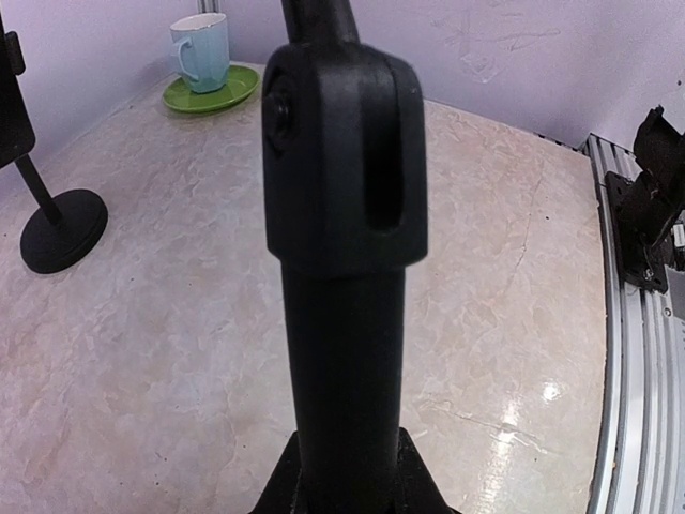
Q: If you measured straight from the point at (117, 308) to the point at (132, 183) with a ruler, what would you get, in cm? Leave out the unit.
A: 17.3
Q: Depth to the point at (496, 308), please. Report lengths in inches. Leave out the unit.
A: 11.8
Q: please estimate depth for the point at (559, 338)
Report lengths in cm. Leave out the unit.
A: 28.3
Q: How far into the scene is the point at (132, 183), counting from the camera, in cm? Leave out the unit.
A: 38.6
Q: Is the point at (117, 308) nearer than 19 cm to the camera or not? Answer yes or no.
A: No
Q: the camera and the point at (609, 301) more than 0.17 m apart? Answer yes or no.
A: Yes
